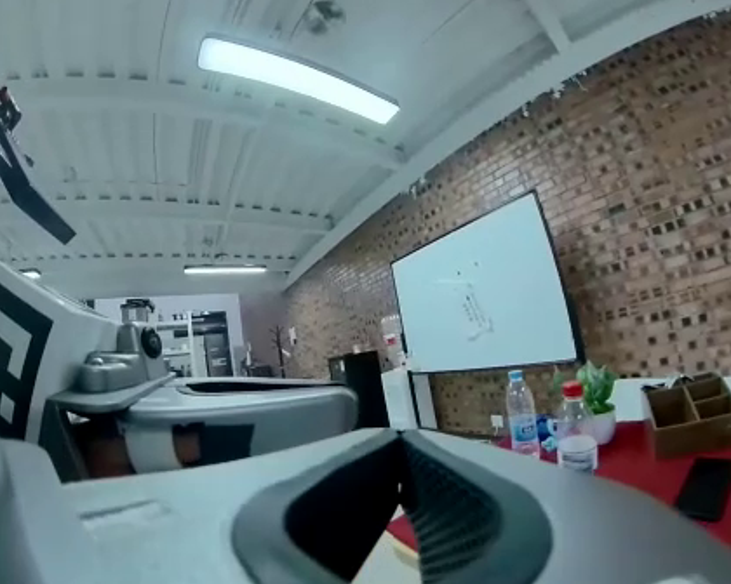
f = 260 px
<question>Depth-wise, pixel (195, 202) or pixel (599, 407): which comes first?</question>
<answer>pixel (599, 407)</answer>
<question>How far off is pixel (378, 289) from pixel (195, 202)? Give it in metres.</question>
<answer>2.36</answer>
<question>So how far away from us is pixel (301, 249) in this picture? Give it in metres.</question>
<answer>4.56</answer>
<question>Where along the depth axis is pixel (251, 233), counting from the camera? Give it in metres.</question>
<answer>3.80</answer>
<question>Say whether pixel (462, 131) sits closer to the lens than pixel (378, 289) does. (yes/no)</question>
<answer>yes</answer>
